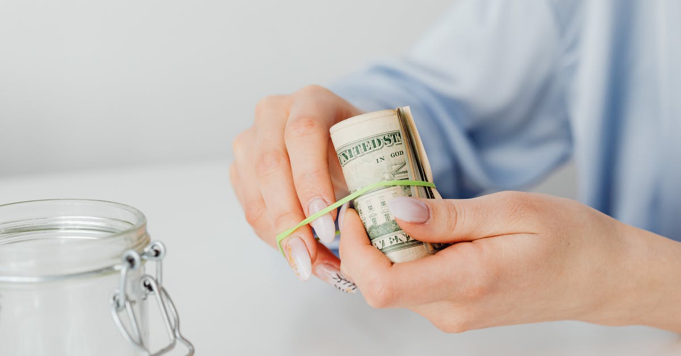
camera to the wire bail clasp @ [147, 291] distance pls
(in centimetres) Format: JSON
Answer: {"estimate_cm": 35.9}
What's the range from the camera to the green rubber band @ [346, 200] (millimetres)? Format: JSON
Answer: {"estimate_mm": 405}
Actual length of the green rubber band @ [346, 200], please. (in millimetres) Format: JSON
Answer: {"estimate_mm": 73}
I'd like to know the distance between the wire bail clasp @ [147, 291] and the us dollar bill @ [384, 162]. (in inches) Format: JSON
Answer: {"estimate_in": 4.6}
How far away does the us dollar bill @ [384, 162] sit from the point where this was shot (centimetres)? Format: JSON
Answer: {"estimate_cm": 40.4}
